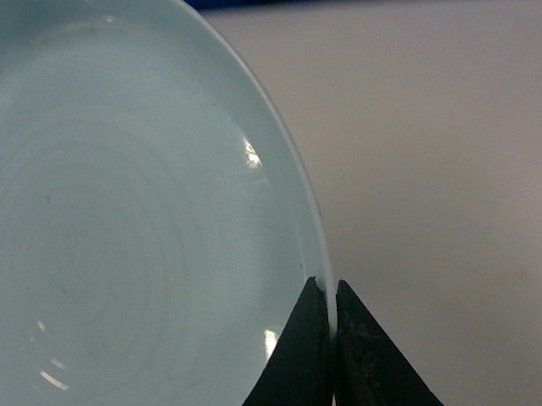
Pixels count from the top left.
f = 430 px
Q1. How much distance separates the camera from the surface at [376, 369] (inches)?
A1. The camera is 2.8 in from the surface at [376, 369].

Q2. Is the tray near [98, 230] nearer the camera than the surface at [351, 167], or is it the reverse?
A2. The tray near [98, 230], by the look of it.

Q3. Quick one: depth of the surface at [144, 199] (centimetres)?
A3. About 12.5 cm from the camera.

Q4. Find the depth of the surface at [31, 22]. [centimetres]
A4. Around 13.2 cm.

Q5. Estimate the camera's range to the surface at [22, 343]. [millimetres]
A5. Maybe 146 mm.

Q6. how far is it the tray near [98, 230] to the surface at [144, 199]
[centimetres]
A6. Close to 1.9 cm.

